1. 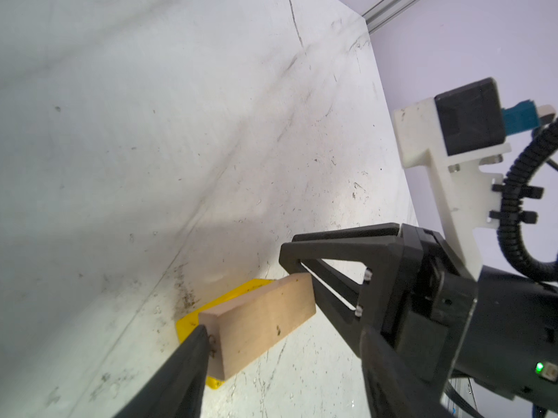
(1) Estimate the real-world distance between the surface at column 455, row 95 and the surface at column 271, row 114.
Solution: 0.142m.
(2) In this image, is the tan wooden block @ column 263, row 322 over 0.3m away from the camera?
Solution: No.
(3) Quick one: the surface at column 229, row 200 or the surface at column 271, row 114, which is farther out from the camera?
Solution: The surface at column 271, row 114.
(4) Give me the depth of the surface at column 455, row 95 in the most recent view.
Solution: 0.112m.
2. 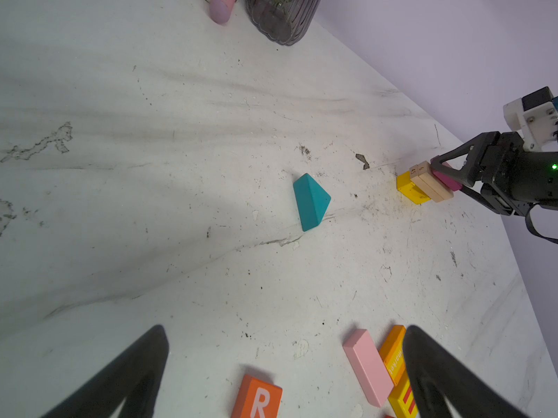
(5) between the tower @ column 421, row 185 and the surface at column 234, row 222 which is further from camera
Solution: The tower @ column 421, row 185.
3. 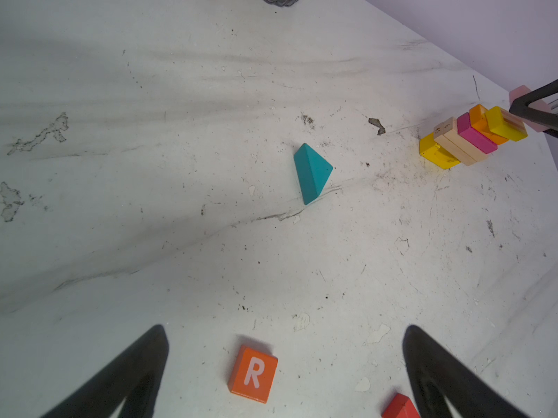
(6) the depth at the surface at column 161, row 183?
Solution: 0.215m.
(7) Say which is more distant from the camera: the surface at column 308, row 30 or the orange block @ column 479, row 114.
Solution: The surface at column 308, row 30.
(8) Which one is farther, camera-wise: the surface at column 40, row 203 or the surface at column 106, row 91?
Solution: The surface at column 106, row 91.
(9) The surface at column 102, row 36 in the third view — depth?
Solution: 0.235m.
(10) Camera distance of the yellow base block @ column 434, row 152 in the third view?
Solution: 0.355m.
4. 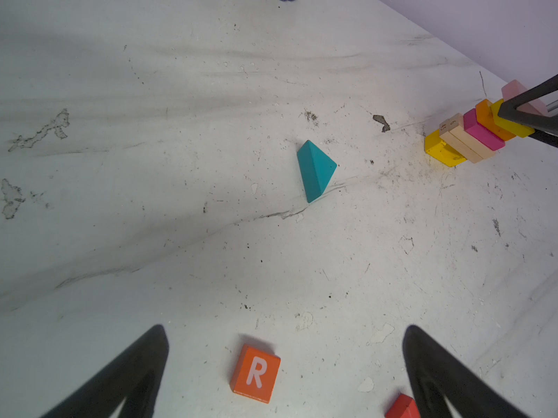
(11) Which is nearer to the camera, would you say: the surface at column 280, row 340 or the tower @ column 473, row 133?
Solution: The surface at column 280, row 340.
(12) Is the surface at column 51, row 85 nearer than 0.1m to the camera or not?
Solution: No.
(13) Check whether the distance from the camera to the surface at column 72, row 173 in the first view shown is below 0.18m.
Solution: Yes.
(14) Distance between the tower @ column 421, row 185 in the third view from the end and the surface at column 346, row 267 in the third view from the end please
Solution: 0.210m.
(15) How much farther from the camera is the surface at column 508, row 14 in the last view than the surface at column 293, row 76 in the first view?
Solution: 0.202m.
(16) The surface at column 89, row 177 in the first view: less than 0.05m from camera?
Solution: No.
